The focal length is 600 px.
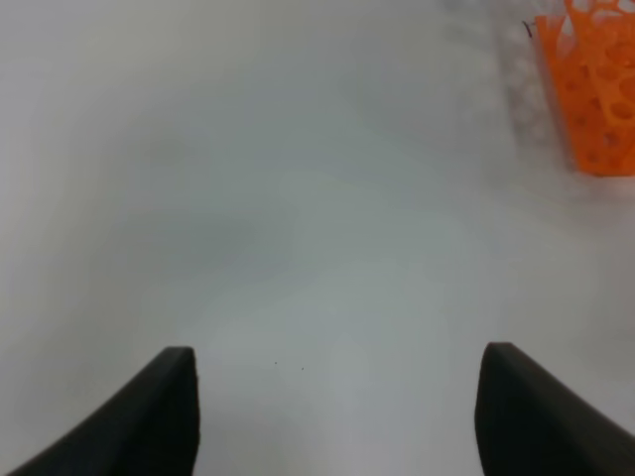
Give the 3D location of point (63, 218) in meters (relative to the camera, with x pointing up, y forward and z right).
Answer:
(0.016, 0.415, -0.178)

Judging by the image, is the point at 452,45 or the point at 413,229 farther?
the point at 452,45

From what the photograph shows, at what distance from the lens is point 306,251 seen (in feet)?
1.339

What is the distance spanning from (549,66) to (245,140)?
25.8 centimetres

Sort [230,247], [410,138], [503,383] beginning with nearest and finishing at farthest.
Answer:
1. [503,383]
2. [230,247]
3. [410,138]

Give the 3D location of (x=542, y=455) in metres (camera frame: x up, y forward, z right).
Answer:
(-0.033, 0.093, 0.034)

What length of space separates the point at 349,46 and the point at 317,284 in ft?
0.744

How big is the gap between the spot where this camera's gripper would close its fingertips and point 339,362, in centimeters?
25.0

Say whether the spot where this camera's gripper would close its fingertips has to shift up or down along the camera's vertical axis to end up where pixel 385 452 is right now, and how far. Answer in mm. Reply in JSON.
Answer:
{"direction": "down", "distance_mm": 90}

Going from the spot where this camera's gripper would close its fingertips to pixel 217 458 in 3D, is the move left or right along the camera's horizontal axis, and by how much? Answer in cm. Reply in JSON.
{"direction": "left", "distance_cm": 6.3}

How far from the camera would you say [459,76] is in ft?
1.631

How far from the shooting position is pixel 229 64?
495 millimetres

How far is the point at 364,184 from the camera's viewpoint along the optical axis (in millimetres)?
439

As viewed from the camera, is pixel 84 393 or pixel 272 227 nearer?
pixel 84 393

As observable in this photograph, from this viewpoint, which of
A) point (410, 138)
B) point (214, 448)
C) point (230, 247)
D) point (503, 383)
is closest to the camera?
point (503, 383)

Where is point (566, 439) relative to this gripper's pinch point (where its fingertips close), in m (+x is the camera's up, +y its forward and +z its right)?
(0.002, -0.038, 0.031)

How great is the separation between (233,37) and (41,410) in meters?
0.326

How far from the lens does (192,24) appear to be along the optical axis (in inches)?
20.37

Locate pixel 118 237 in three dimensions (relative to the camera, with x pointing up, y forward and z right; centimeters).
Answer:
(0.3, 40.9, -13.8)

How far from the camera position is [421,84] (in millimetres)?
491

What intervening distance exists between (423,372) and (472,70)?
26.6 cm

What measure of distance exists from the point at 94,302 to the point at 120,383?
2.26 inches

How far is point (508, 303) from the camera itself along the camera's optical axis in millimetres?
394

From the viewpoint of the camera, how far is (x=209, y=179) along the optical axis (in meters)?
0.436

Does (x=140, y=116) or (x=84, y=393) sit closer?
(x=84, y=393)

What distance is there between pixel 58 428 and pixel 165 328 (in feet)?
0.263

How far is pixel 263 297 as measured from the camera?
15.34 inches
